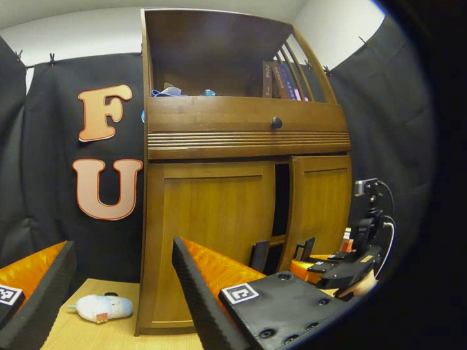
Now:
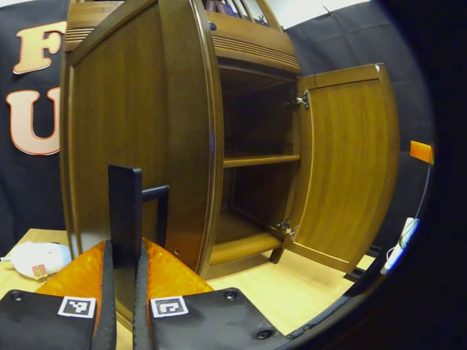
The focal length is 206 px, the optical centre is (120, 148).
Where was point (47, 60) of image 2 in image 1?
[111, 130]
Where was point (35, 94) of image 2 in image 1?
[102, 164]
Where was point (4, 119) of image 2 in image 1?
[70, 183]
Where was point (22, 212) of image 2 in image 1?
[81, 265]
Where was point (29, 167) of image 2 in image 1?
[91, 227]
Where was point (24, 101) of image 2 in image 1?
[91, 169]
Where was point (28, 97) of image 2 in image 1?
[95, 166]
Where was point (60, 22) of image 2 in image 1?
[120, 85]
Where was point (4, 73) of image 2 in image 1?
[69, 137]
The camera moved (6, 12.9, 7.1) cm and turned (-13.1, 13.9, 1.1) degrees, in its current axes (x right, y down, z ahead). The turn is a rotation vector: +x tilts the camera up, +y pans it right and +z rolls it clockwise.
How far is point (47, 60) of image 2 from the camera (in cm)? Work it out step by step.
In image 1: (111, 130)
Lens distortion: too large to triangulate
Depth by eye ≈ 80.0 cm
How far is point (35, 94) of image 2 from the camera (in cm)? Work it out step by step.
In image 1: (102, 164)
Lens distortion: too large to triangulate
Depth by eye ≈ 79.9 cm
